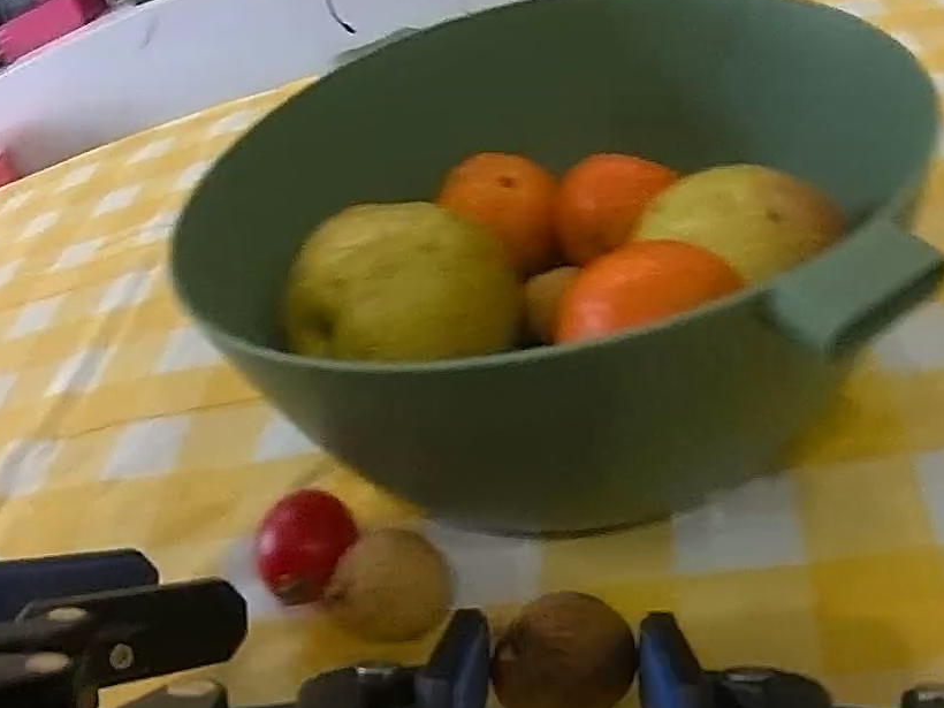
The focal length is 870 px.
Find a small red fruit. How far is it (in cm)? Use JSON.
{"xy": [305, 543], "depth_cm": 20.0}
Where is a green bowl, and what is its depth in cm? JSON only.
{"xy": [522, 449], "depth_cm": 15.8}
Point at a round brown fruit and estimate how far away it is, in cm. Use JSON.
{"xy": [391, 584], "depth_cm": 18.7}
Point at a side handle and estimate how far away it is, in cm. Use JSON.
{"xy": [861, 299], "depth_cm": 13.0}
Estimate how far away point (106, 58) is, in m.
1.511
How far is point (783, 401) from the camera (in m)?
0.169
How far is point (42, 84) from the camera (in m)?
1.539
